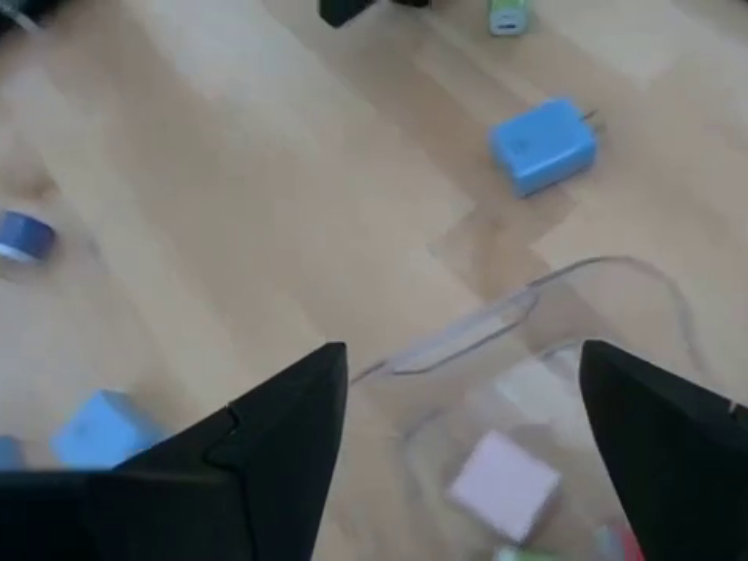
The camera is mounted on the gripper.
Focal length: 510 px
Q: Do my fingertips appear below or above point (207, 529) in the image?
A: above
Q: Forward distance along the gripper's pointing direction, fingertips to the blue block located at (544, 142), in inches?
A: 9.4 in
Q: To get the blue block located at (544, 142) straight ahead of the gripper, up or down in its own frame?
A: up
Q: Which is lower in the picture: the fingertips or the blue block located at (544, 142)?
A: the fingertips
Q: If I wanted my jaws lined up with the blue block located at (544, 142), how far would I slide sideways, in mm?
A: right 67 mm
